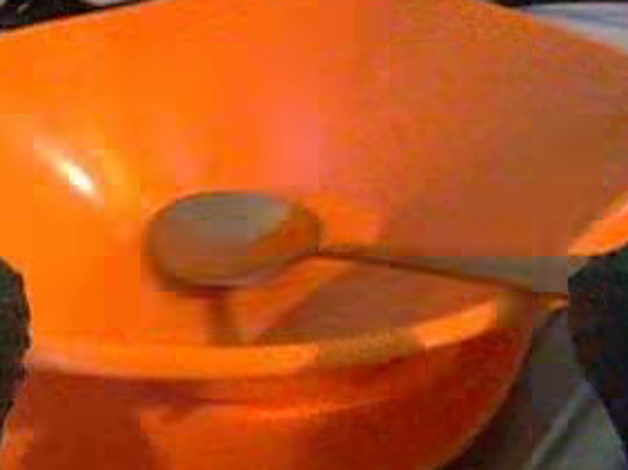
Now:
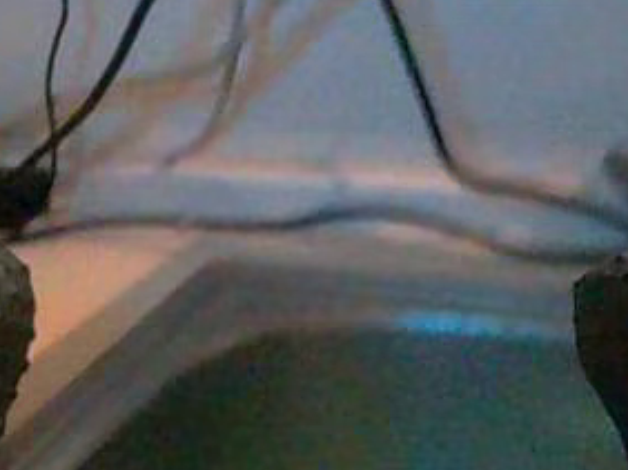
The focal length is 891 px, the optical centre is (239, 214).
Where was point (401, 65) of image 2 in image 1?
out of view
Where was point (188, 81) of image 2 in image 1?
out of view
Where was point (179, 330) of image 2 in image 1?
out of view
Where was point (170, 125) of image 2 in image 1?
out of view
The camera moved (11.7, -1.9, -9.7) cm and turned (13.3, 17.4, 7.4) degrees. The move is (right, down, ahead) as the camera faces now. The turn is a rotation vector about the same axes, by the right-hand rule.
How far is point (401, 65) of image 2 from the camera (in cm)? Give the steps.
In image 1: out of view, so can't triangulate
Depth ≈ 50.5 cm
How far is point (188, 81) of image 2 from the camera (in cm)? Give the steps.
In image 1: out of view, so can't triangulate
Depth ≈ 56.3 cm
